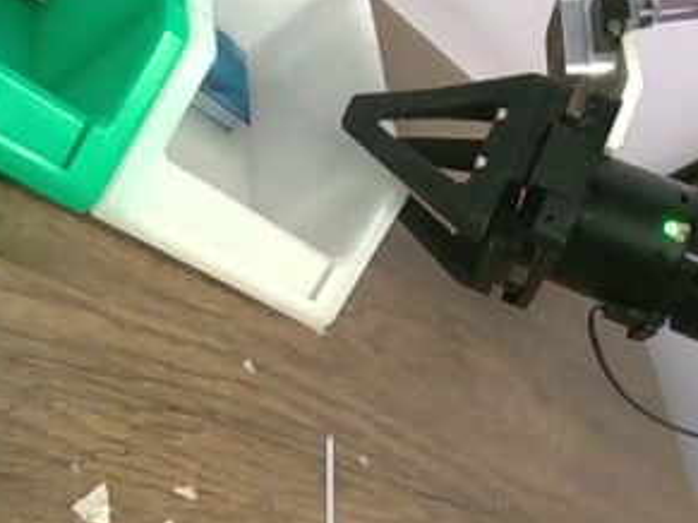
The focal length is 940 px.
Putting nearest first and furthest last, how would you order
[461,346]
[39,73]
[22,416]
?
[22,416] → [39,73] → [461,346]

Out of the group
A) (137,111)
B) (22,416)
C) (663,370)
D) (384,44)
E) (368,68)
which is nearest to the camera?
(22,416)

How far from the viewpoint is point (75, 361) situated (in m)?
0.319

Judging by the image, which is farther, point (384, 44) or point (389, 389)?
point (384, 44)

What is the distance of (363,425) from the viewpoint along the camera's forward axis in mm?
440

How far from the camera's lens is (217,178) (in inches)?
17.13

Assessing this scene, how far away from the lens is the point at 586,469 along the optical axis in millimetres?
625

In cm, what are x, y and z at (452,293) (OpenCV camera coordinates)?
(6.3, 2.1, 58.3)

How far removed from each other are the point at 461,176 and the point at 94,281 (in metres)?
0.283

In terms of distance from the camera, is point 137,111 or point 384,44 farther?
point 384,44

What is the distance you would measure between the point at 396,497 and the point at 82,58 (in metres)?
0.235

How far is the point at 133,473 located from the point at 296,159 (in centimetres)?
17.6

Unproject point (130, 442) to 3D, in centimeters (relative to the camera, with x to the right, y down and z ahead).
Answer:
(-7.6, 6.3, 32.1)

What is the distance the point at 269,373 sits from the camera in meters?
0.401

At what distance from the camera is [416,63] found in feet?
2.362

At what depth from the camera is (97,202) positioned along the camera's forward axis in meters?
0.320

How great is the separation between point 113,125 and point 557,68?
194 mm

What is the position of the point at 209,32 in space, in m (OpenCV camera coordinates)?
(-0.047, -0.076, 0.326)

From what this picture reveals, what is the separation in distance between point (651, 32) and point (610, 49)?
42.4cm

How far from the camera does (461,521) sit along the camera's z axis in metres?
0.470

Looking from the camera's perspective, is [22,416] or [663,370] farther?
[663,370]

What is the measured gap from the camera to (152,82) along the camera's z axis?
31.3 cm

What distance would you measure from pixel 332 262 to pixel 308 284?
1.3 centimetres
